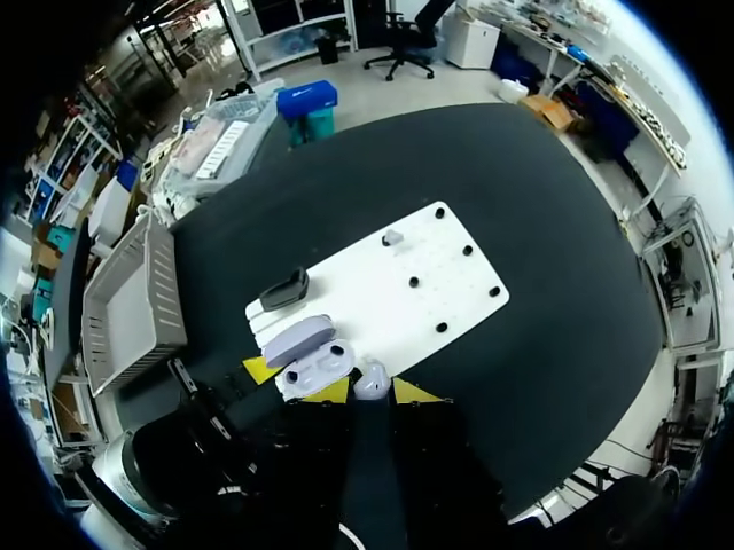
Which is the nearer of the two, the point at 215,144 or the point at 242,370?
the point at 242,370

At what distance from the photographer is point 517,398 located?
0.241 metres

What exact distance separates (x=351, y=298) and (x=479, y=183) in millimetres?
257

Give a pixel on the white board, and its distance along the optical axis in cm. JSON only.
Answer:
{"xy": [396, 287], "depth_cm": 27.7}

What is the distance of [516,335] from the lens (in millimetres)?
262

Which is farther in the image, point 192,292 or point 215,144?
point 215,144

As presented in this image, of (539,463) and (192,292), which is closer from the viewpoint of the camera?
(539,463)

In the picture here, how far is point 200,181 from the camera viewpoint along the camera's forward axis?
43.1 cm

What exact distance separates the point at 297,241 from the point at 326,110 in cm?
110.8

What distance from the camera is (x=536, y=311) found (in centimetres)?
26.7

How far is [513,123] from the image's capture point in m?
0.360

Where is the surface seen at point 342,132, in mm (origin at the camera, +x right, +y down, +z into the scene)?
(-53, -276, 364)

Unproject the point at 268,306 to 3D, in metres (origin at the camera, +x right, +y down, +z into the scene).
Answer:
(-0.116, 0.021, 0.254)

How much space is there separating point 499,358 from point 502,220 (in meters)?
0.190

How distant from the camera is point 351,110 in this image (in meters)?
1.447

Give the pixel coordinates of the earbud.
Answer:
(369,380)

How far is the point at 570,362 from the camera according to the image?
0.244 meters

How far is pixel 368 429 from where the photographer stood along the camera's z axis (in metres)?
0.245

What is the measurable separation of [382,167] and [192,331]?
38.3 cm
